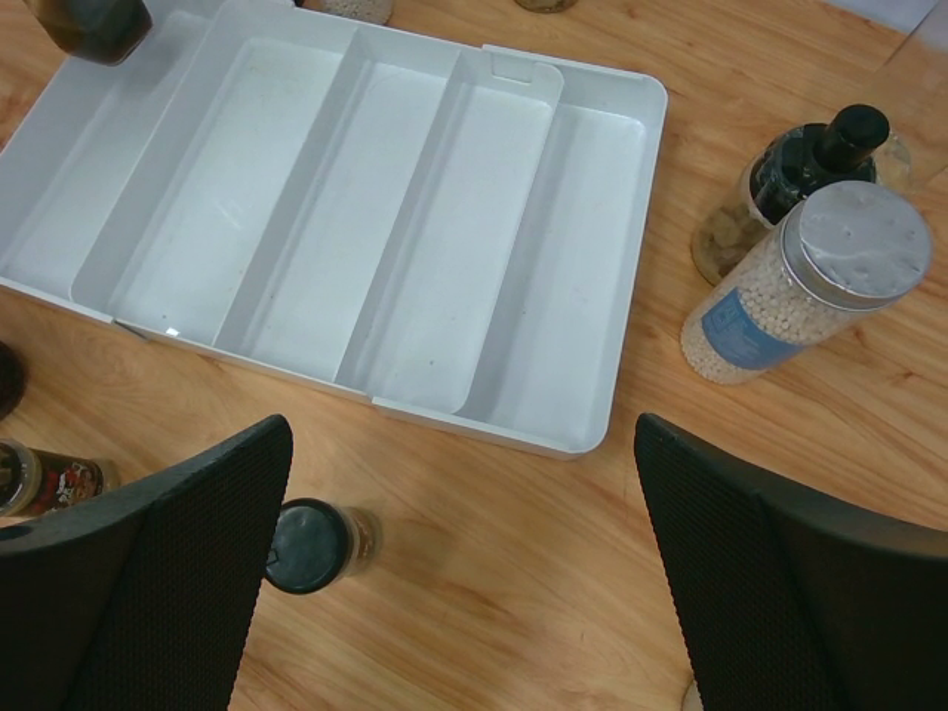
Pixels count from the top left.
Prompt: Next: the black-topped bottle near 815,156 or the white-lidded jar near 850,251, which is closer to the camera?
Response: The white-lidded jar

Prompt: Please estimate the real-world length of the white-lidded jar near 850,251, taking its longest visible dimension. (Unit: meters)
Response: 0.148 meters

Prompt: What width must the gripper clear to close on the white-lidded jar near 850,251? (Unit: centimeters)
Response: 5.9 centimeters

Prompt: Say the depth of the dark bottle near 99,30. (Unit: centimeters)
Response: 37.1 centimeters

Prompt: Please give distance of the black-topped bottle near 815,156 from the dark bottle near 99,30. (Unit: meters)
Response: 0.440 meters

